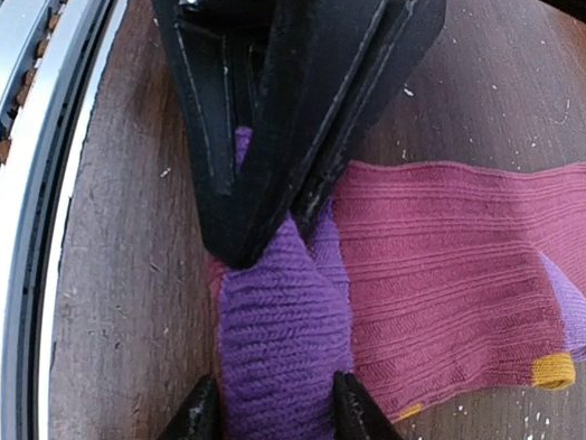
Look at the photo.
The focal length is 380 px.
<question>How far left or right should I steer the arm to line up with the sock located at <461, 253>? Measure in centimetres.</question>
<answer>right by 6.7</answer>
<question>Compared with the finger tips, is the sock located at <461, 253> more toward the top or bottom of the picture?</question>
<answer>top</answer>
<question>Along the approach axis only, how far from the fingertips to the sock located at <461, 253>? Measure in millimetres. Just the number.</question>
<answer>42</answer>
